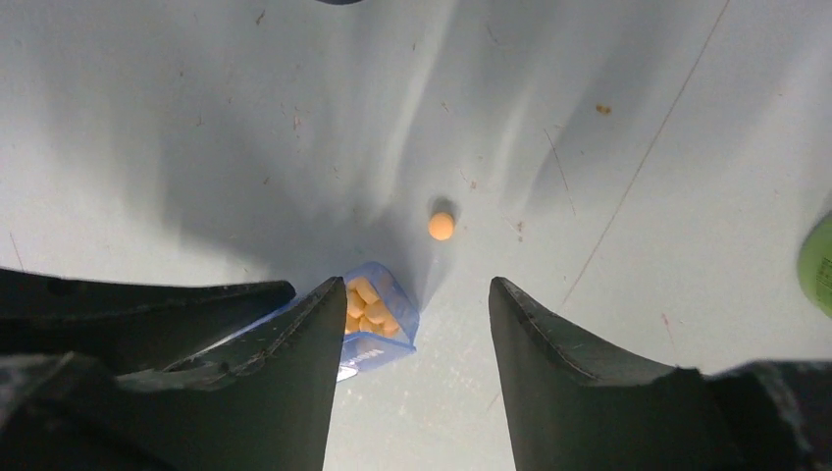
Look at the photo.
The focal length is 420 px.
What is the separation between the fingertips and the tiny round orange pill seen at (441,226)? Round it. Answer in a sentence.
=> The fingertips are 3cm from the tiny round orange pill seen at (441,226).
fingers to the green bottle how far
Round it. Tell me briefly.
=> Estimated at 14cm.
